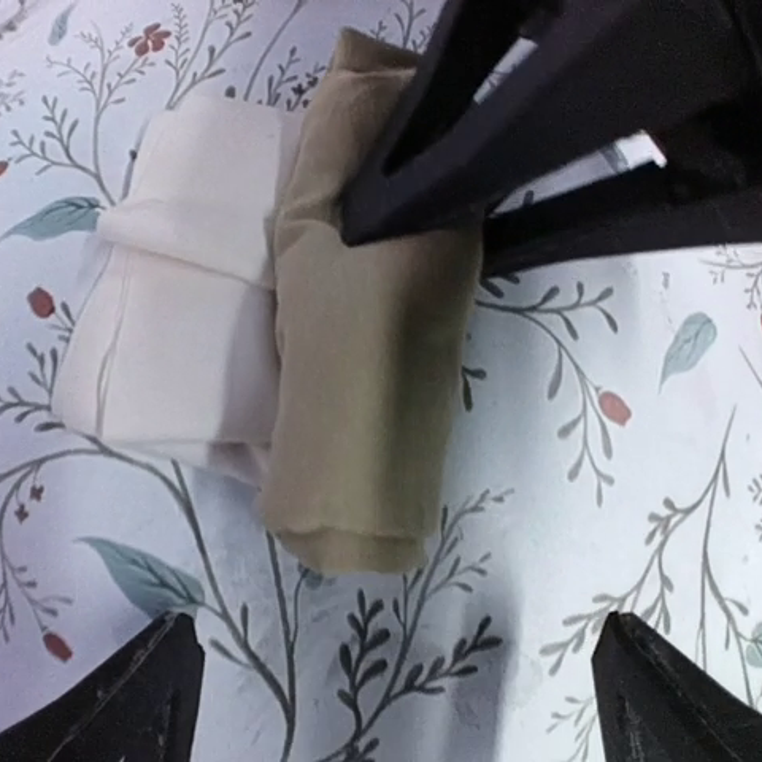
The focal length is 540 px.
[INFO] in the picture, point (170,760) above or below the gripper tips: below
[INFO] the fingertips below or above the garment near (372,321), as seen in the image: below
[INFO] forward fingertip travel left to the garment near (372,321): 0.8 in
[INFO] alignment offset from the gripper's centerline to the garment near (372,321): 0.2 in left and 2.2 in up
